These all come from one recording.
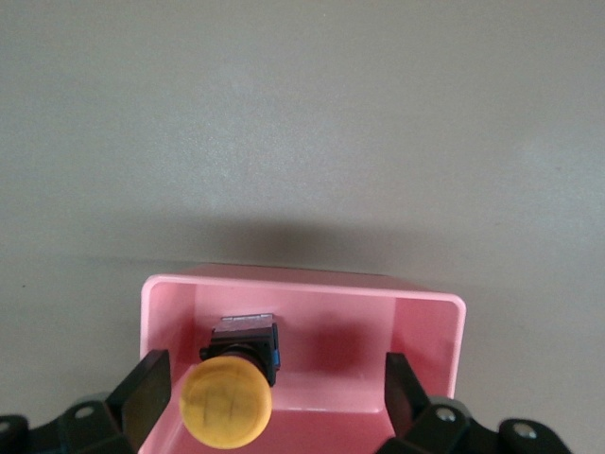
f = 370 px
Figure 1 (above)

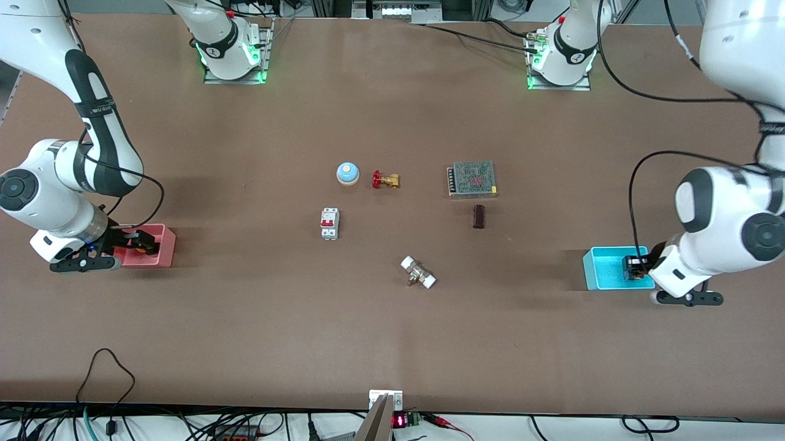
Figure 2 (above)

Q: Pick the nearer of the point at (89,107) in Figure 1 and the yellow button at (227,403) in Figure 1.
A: The yellow button at (227,403) in Figure 1.
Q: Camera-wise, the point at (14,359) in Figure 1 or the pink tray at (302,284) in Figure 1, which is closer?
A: The pink tray at (302,284) in Figure 1.
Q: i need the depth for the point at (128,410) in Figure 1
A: Approximately 11.4 centimeters.
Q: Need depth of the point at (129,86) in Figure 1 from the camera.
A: Approximately 21.2 centimeters.
